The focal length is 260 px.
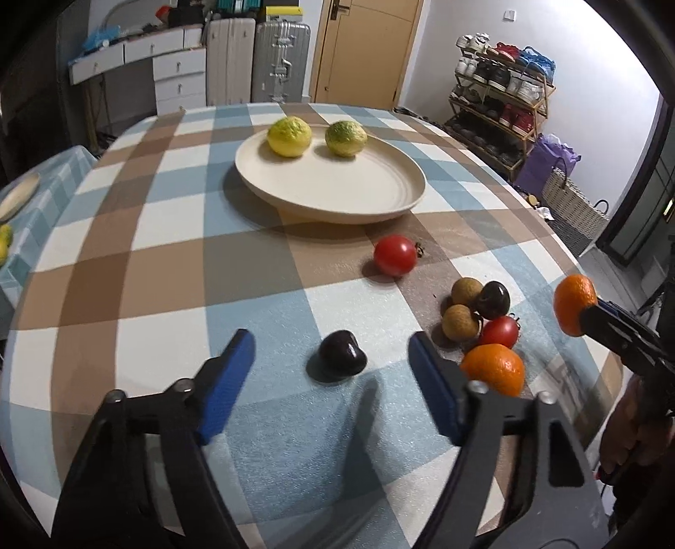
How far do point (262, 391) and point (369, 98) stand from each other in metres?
2.65

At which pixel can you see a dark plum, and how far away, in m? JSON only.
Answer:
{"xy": [342, 353], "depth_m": 0.124}

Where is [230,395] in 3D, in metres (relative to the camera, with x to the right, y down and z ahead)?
(-0.036, 0.047, 0.080)

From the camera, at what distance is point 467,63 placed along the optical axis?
1.14 metres

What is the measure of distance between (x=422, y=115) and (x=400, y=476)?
262.7 cm

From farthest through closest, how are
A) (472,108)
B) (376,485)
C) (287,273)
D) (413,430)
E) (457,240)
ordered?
(472,108), (457,240), (287,273), (413,430), (376,485)

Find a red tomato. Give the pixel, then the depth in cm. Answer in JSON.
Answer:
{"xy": [395, 255], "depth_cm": 17.3}

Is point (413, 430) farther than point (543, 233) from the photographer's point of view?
No

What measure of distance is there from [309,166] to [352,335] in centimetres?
20.7

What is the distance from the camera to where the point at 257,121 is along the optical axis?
37.6cm

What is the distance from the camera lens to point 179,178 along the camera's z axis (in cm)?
23.9

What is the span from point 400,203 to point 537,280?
0.587 ft

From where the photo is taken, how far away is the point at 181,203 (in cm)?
21.1

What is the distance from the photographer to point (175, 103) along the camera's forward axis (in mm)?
1204

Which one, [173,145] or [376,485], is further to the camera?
[173,145]

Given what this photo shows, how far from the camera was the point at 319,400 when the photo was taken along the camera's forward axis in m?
0.12

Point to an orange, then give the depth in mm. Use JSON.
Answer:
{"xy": [494, 368], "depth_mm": 109}

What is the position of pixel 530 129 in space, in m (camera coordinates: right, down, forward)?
(1.158, -0.780, 1.014)

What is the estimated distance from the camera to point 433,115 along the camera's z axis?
194.1 centimetres

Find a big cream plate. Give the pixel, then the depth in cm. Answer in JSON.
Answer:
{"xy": [338, 194], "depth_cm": 24.6}

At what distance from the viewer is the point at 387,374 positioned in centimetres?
13.9
